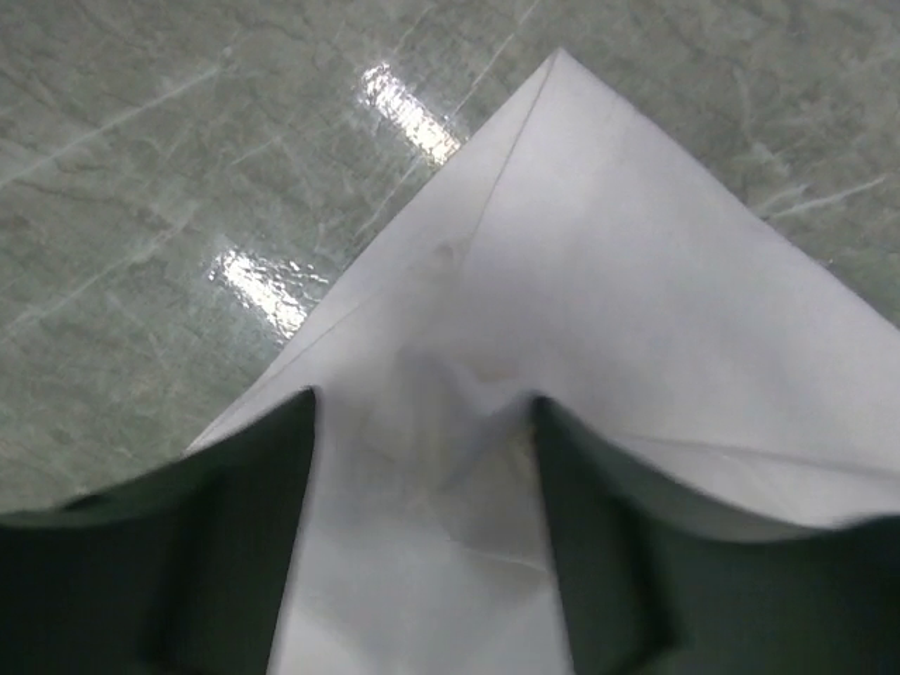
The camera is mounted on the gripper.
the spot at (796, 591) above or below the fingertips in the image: below
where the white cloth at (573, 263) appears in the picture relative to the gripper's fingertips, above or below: above
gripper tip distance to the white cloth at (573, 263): 5.9 cm
